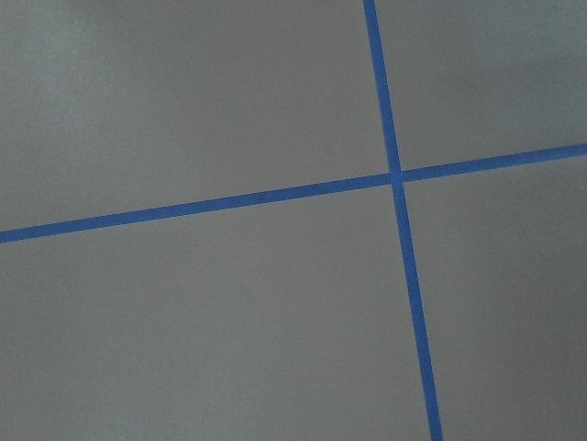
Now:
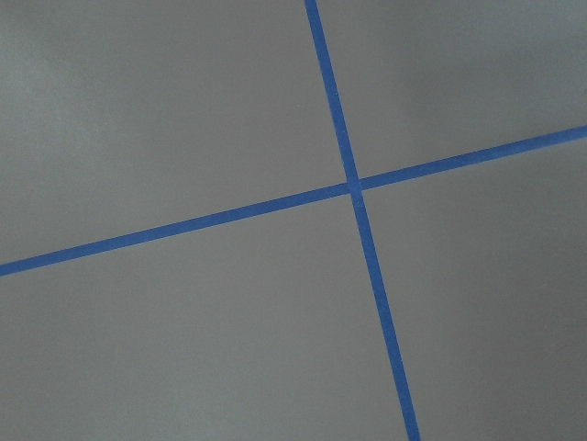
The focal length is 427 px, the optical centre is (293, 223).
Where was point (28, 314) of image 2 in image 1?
[55, 279]
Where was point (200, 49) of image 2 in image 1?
[253, 27]
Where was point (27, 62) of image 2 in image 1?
[76, 24]
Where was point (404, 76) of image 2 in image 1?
[454, 73]
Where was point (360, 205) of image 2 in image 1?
[401, 196]
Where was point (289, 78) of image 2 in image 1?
[340, 65]
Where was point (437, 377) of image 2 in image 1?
[463, 373]
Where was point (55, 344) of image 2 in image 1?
[80, 312]
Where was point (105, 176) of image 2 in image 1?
[146, 147]
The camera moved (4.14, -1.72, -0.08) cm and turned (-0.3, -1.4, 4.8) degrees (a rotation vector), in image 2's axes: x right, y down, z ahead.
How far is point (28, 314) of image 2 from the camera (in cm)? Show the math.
In image 1: (55, 279)
Lens distortion: small
With the camera's turn undone = (55, 279) rotated by (0.3, 1.4, -4.8) degrees = (74, 295)
Parallax in x = 74 - 28 = 46 px
Pixels from centre = 74 - 293 = -219 px
Depth = (focal length * move right - pixels from centre * move ahead) / parallax = (427 * 4.14 - (-219) * (-0.08)) / 46 = (1767.78 - 17.52) / 46 = 1750.26 / 46 = 38.0 cm
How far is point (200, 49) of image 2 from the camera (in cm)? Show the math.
In image 1: (253, 27)
Lens distortion: small
With the camera's turn undone = (253, 27) rotated by (0.3, 1.4, -4.8) degrees = (247, 28)
Parallax in x = 247 - 200 = 47 px
Pixels from centre = 247 - 293 = -46 px
Depth = (focal length * move right - pixels from centre * move ahead) / parallax = (427 * 4.14 - (-46) * (-0.08)) / 47 = (1767.78 - 3.68) / 47 = 1764.1 / 47 = 37.5 cm
